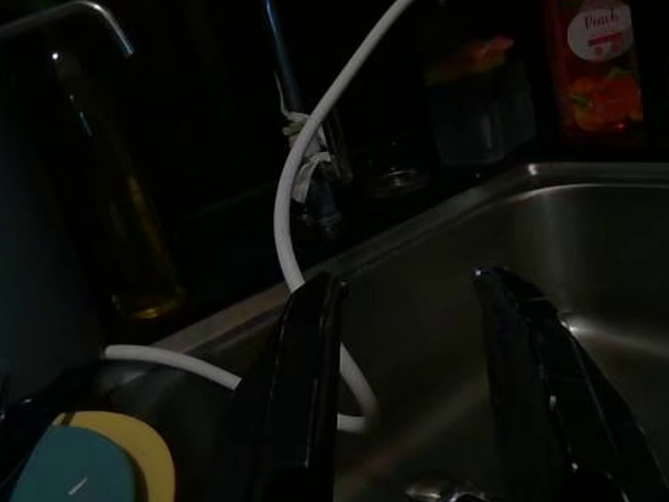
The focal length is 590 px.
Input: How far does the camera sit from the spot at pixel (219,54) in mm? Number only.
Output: 583
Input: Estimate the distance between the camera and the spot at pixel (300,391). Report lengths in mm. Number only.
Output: 76
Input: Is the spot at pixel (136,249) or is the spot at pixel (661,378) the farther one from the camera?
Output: spot at pixel (661,378)
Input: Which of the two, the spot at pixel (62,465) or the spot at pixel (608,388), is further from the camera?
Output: spot at pixel (62,465)
